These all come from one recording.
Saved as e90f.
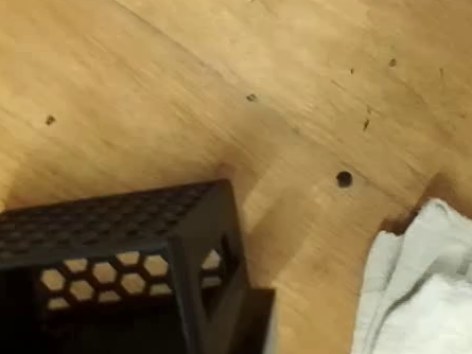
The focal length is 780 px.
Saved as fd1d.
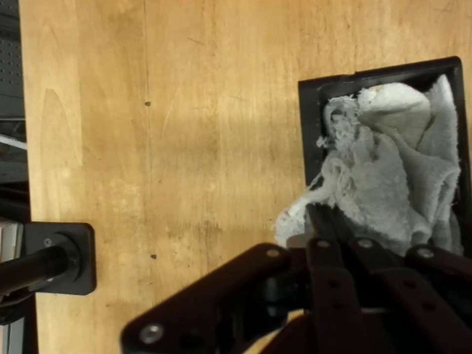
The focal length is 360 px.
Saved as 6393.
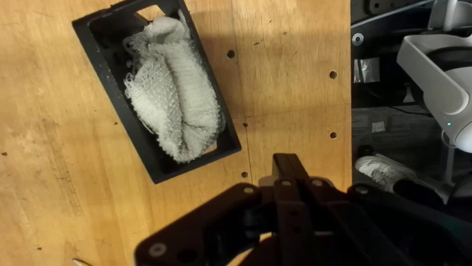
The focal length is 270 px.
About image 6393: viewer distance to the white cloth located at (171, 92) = 21.5 cm.
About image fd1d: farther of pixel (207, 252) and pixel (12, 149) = Pixel (12, 149).
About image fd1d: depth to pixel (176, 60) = 35.6 cm.
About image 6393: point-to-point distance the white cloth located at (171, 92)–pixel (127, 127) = 4.4 cm.
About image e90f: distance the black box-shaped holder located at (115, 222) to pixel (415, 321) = 17.6 cm.
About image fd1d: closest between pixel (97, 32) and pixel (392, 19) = Pixel (392, 19).
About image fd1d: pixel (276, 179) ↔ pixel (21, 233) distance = 83.0 cm.
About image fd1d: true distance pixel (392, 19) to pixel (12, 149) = 164.4 cm.
